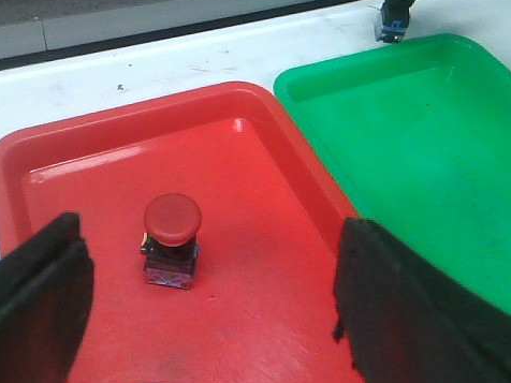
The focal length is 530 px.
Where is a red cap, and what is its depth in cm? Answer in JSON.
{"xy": [171, 215], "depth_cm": 34.8}
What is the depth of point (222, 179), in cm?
46.8
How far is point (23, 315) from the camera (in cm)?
8.0
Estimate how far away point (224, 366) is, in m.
0.360
